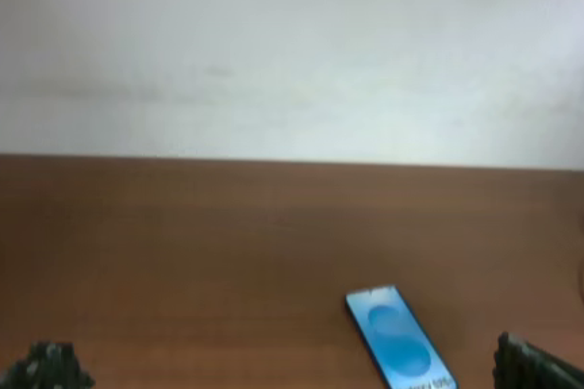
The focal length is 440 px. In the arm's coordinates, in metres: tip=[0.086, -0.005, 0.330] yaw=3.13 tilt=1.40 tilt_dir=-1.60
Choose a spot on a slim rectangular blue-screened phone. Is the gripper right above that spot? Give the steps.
Slim rectangular blue-screened phone: pixel (421, 382)
Where the gripper would land: below the image
Error right in the image ≈ 0.173 m
Error up in the image ≈ 0.218 m
Image right, in the arm's axes = (cos(yaw), sin(yaw)) = (cos(3.13), sin(3.13)) = (-1.000, 0.012)
Image up, in the arm's axes = (-sin(yaw), cos(yaw)) = (-0.012, -1.000)
Move = error right × image right + error up × image up = 0.173 × (-1.000, 0.012) + 0.218 × (-0.012, -1.000) = (-0.176, -0.216) m
New position = tip + move = (0.086, -0.005) + (-0.176, -0.216) = (-0.090, -0.221) m
Distance to move = √((-0.176)² + (-0.216)²) = 0.279 m
Lined up (within 0.02 m)? 0.279 ≥ 0.02, so no
